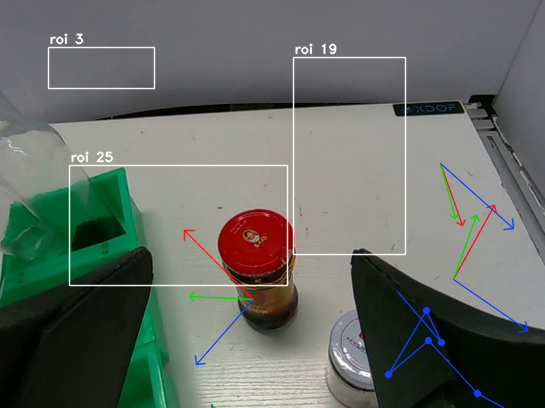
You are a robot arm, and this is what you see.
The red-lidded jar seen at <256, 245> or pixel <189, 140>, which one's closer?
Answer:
That's the red-lidded jar seen at <256, 245>.
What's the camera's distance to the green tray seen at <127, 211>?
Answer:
16.6 in, roughly.
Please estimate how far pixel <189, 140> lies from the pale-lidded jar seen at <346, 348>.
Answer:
The distance is about 17.3 in.
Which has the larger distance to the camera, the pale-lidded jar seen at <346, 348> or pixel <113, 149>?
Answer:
Pixel <113, 149> is deeper.
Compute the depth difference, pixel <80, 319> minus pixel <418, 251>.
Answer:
That's about -14.1 in.
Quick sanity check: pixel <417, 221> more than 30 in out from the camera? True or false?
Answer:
false
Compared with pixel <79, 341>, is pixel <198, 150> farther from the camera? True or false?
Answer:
true
